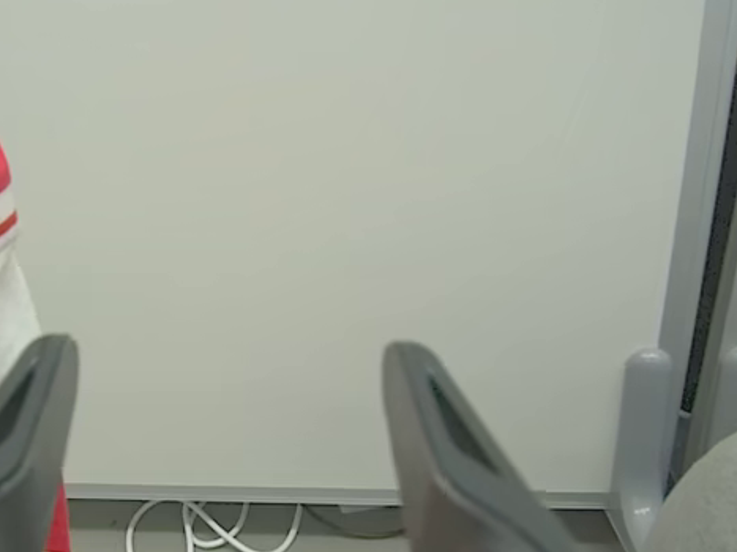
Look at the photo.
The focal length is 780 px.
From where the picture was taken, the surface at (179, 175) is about 0.68 m away.
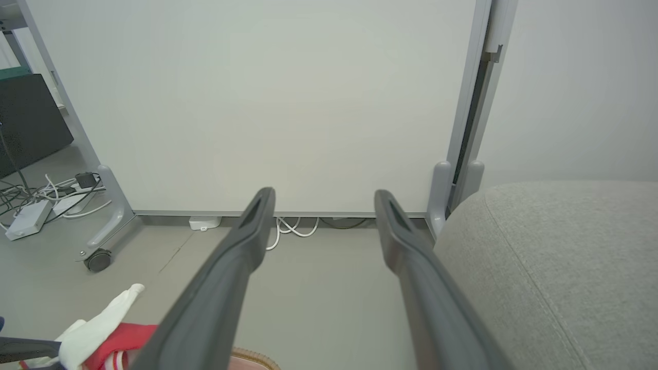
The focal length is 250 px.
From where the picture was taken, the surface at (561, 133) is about 0.56 m away.
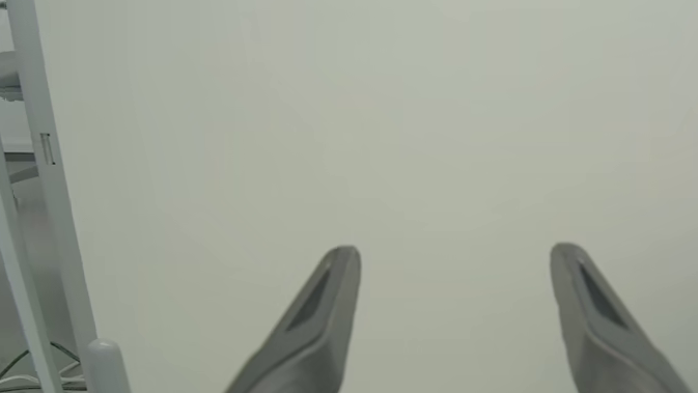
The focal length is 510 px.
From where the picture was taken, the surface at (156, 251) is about 0.69 m away.
